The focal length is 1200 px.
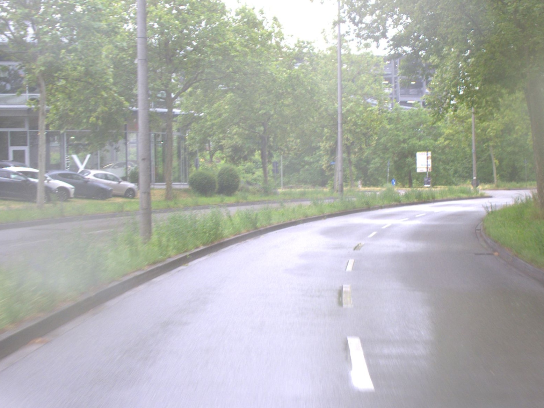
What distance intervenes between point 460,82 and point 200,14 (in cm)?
1641

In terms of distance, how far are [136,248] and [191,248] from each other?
11.8ft

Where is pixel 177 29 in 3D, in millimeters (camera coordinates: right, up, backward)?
(-4309, 7921, -54595)

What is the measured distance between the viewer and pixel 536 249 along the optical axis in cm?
2291

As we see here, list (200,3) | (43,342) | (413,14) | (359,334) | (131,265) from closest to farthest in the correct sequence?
(43,342) < (359,334) < (131,265) < (413,14) < (200,3)

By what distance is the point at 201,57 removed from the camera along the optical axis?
189 ft

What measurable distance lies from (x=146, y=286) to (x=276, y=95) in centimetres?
5253

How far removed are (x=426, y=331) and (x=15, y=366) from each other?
453 centimetres

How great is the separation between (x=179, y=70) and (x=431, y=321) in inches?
1847

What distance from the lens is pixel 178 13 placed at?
182 ft

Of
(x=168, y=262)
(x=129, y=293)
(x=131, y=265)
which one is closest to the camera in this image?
(x=129, y=293)

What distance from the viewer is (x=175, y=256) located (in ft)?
66.7

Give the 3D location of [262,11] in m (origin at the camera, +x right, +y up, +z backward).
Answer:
(-0.49, 9.54, -59.78)

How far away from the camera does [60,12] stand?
147ft

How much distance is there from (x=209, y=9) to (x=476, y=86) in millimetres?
16681

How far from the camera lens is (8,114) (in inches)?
2906

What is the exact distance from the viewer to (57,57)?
41028 millimetres

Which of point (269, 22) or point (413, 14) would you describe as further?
point (269, 22)

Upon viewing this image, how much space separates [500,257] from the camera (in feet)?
79.9

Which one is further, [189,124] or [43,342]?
[189,124]

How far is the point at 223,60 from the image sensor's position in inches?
2179

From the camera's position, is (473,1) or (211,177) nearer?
(473,1)

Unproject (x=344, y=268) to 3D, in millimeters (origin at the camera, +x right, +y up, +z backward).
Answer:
(1262, -1113, -20874)
